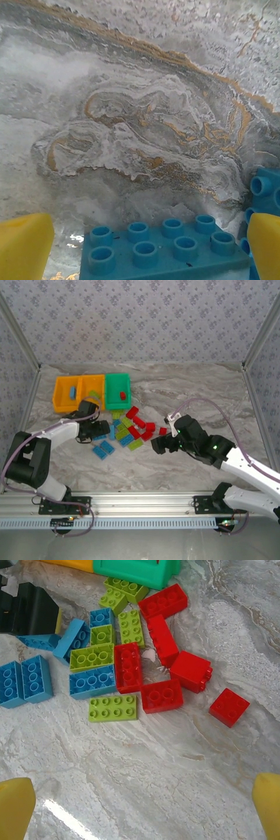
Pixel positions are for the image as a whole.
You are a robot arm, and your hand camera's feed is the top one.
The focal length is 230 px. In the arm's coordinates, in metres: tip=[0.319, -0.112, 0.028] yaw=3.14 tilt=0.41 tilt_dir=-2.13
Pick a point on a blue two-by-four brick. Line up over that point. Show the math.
Blue two-by-four brick: at (161, 254)
Where the gripper would land: (146, 218)
Offset right in the picture ≈ 0.003 m
Offset up in the picture ≈ -0.009 m
Picture right, in the arm's axes = (cos(yaw), sin(yaw)) = (cos(3.14), sin(3.14)) = (-1.000, 0.002)
Picture up, in the arm's axes = (-sin(yaw), cos(yaw)) = (-0.002, -1.000)
Move = offset right * picture right + offset up * picture up = 0.003 * (-1.000, 0.002) + (-0.009) * (-0.002, -1.000) = (-0.003, 0.009) m
New position = tip + move = (0.319, -0.112) + (-0.003, 0.009) = (0.316, -0.103) m
Distance to move = sqrt((-0.003)^2 + 0.009^2) = 0.009 m
Lined up to begin with (within 0.02 m)? 0.009 < 0.02, so yes
